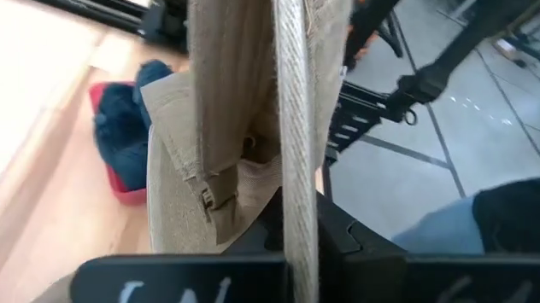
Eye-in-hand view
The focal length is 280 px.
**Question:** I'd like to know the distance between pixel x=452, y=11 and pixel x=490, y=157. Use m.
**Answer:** 2.84 m

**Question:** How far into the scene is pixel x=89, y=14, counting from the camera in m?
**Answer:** 0.55 m

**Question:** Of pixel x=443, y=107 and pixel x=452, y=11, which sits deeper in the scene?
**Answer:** Pixel x=452, y=11

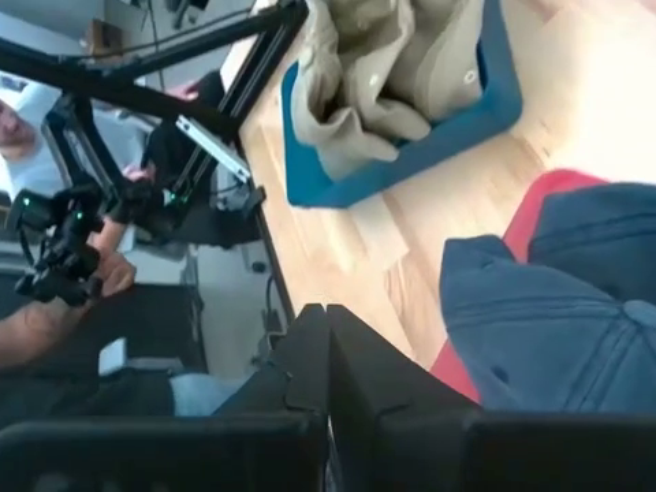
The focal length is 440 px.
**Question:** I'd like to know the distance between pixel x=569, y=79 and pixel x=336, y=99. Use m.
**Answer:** 0.18 m

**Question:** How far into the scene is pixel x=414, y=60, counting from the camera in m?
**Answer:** 0.36 m

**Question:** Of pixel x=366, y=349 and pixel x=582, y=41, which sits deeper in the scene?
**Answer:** Pixel x=582, y=41

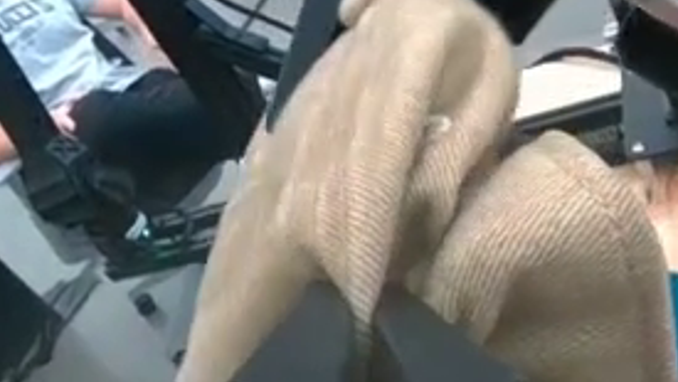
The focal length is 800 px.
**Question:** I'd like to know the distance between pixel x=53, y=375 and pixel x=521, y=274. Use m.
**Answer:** 2.64 m

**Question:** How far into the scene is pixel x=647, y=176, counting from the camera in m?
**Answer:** 0.63 m

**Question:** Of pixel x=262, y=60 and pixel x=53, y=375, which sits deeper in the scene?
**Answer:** Pixel x=53, y=375

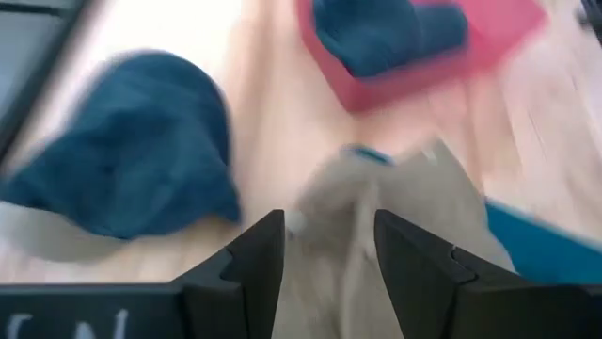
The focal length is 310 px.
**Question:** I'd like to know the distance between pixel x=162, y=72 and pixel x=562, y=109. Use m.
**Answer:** 0.47 m

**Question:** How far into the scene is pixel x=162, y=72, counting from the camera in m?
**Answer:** 0.31 m

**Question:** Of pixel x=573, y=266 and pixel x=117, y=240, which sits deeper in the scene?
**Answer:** Pixel x=117, y=240

